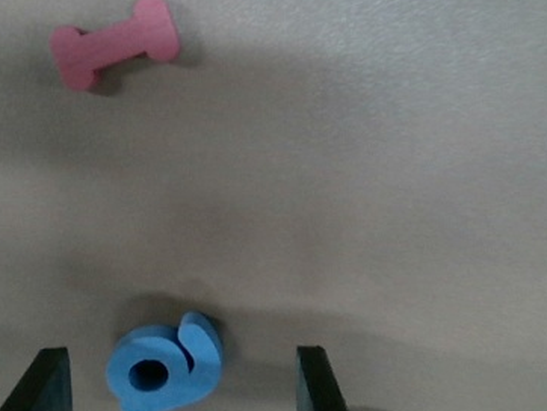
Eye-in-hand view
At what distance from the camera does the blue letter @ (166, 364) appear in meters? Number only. 0.16
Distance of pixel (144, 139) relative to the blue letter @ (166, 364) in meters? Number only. 0.06
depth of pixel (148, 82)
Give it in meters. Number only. 0.15
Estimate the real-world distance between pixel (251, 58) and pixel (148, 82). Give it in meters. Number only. 0.03
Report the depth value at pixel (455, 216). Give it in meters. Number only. 0.17
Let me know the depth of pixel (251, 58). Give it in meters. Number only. 0.15
